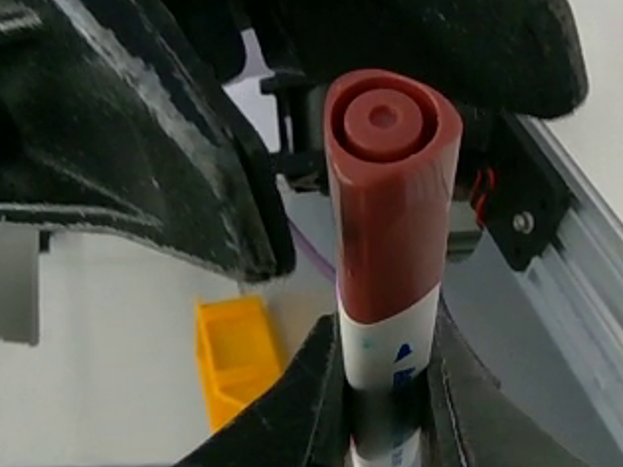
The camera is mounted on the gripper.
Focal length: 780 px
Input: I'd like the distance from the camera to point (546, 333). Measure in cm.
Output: 47.7 cm or so.
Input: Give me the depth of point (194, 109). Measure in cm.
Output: Looks like 6.8 cm.
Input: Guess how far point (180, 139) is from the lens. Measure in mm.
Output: 69 mm or so.
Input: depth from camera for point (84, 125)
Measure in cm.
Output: Estimated at 9.0 cm.
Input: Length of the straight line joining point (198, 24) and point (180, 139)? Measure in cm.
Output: Looks like 8.0 cm.
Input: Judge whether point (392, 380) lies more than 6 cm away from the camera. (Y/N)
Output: Y
